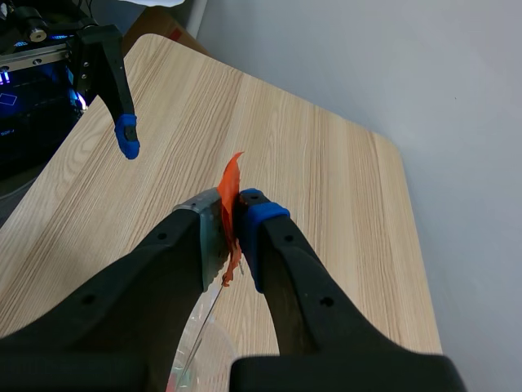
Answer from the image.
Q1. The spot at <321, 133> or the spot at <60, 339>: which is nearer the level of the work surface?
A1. The spot at <321, 133> is lower.

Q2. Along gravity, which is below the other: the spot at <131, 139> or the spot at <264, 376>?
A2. The spot at <131, 139> is lower.

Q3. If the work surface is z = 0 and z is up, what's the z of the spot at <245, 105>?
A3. It's 0.0 cm up.

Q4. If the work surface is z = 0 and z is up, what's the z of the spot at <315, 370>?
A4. It's 33.3 cm up.

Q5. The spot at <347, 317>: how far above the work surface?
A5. It's 32.2 cm up.

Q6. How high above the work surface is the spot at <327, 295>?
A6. Its height is 31.8 cm.

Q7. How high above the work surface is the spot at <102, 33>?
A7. It's 23.1 cm up.

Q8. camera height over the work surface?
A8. The camera is at 37.5 cm.

